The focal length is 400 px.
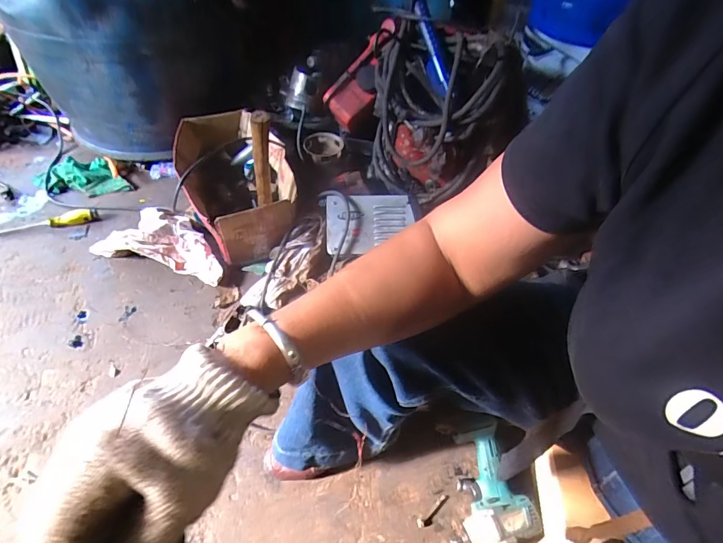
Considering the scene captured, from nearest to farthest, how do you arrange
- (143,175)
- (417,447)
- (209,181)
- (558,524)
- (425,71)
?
(558,524)
(417,447)
(425,71)
(209,181)
(143,175)

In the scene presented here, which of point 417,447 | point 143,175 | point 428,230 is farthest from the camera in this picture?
point 143,175

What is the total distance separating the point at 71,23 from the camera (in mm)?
854

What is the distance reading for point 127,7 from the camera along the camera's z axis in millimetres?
852

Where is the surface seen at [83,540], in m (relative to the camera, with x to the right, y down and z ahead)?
(-0.123, 0.118, 0.175)

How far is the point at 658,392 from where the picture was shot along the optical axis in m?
0.207

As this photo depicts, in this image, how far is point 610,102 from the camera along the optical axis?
0.193 m

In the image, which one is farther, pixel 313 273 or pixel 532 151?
pixel 313 273

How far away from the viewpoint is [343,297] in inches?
11.46

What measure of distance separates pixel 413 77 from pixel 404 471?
829mm

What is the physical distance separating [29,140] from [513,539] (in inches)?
61.84

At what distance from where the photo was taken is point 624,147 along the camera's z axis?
0.192 meters

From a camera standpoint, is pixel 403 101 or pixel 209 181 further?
pixel 209 181

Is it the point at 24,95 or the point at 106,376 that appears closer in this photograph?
the point at 106,376

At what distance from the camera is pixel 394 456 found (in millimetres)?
728

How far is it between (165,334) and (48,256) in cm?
37.8

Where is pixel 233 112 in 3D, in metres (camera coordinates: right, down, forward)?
(-0.332, -0.410, 1.025)

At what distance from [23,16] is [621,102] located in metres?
1.183

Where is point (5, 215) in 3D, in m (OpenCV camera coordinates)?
(-0.912, -0.143, 1.018)

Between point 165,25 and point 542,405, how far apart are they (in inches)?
43.03

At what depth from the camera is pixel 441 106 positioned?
0.843m

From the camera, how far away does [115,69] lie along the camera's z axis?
93.0 cm

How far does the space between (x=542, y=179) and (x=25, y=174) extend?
1376 millimetres
